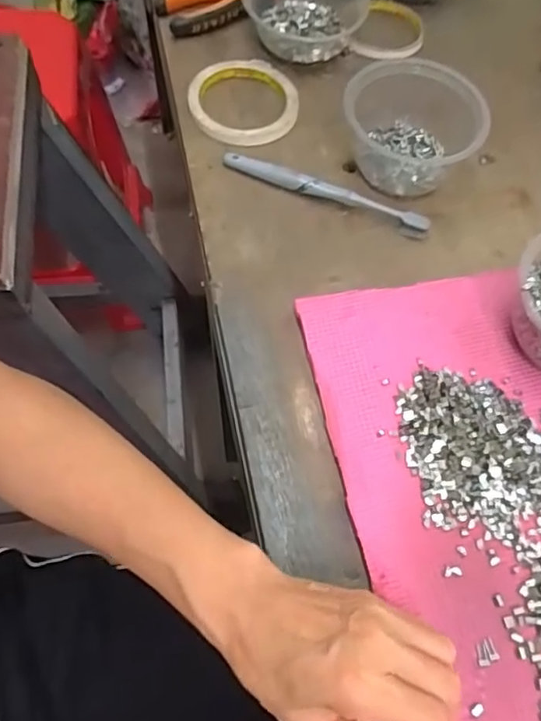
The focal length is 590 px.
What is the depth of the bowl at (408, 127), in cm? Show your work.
Edge pixels: (345, 123), (491, 123)
Actual size across the view ≈ 12.4 cm
Apparent size = 491 − 345 = 146 px
Distance from the camera = focal length × actual size / apparent size = 590 × 12.4 / 146 = 50.1 cm
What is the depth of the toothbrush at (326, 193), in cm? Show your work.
Edge pixels: (223, 158), (429, 227)
Actual size across the view ≈ 18.1 cm
Apparent size = √((429 − 223)² + (227 − 158)²) = 217 px
Distance from the camera = focal length × actual size / apparent size = 590 × 18.1 / 217 = 49.2 cm
